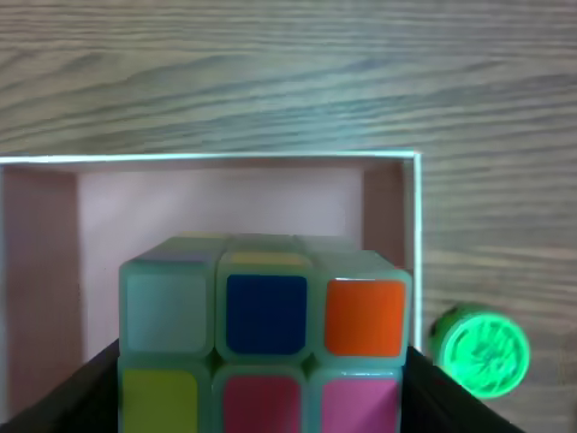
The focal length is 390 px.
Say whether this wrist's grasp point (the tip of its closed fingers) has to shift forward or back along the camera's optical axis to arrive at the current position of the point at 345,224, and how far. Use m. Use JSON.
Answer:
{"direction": "forward", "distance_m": 0.166}

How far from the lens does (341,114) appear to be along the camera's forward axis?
256 mm

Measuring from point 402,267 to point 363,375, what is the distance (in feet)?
0.436

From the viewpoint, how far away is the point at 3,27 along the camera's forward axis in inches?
9.53

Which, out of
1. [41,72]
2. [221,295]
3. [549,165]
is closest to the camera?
[221,295]

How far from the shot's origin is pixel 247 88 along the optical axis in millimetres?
253

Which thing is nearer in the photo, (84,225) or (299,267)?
(299,267)

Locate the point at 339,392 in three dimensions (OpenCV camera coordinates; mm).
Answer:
(9, 33, 74)

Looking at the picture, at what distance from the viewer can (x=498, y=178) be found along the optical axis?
0.265 metres

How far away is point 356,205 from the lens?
0.260m

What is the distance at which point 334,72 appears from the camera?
0.836 feet

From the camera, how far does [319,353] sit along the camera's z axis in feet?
0.240

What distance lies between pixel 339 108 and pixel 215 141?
0.083m

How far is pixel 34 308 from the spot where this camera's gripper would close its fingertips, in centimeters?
15.7

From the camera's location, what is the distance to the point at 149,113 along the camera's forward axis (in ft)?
0.821

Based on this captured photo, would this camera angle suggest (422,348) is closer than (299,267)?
No

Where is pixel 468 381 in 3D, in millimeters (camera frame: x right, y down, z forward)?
(109, 101, 246)

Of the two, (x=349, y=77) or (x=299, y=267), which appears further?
(x=349, y=77)

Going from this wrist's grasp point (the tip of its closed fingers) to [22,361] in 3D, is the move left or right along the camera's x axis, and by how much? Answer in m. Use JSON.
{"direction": "left", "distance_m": 0.124}

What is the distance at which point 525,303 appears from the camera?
0.270 metres

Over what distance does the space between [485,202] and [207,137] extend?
18.7cm

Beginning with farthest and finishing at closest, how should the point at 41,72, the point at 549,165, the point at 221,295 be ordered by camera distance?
1. the point at 549,165
2. the point at 41,72
3. the point at 221,295

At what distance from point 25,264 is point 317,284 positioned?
6.93 inches

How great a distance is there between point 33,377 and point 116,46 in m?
0.205

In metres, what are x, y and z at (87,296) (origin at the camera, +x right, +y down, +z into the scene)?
(-0.135, 0.054, 0.250)

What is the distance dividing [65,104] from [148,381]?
240 millimetres

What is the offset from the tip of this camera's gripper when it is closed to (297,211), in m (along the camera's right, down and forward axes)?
(0.014, -0.038, 0.164)
